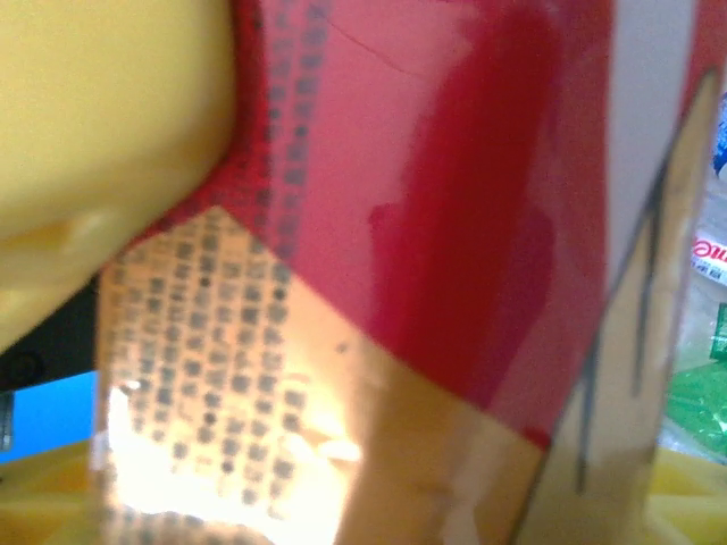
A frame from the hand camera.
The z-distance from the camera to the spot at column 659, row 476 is 6.8 cm.
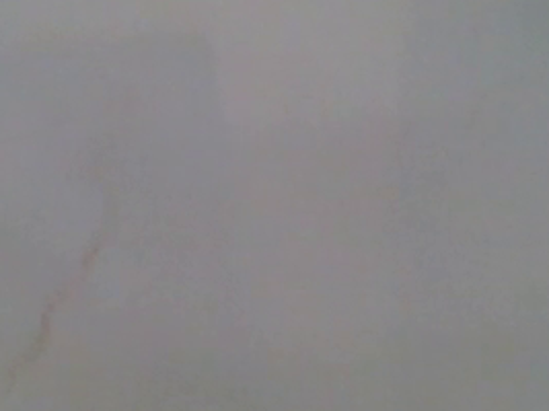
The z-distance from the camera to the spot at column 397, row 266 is 24.0 cm.
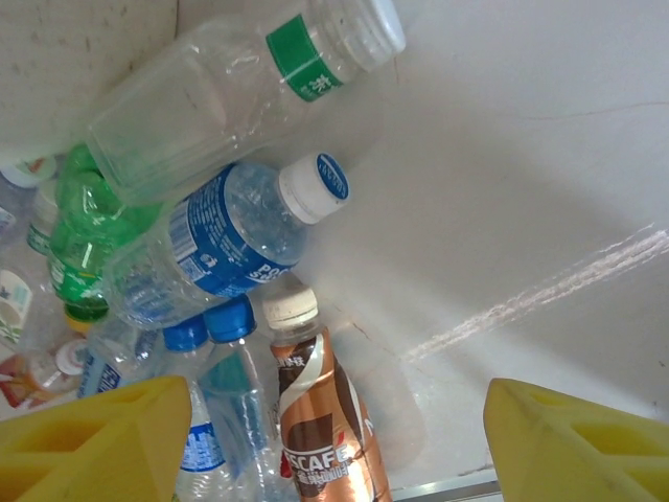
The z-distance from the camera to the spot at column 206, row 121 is 18.3 cm.
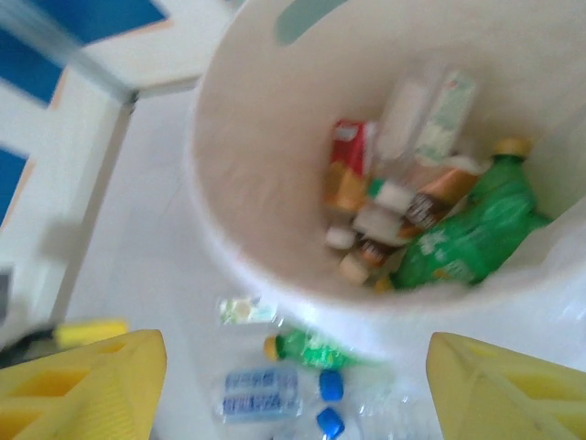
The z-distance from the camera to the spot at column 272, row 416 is 40.1 cm.
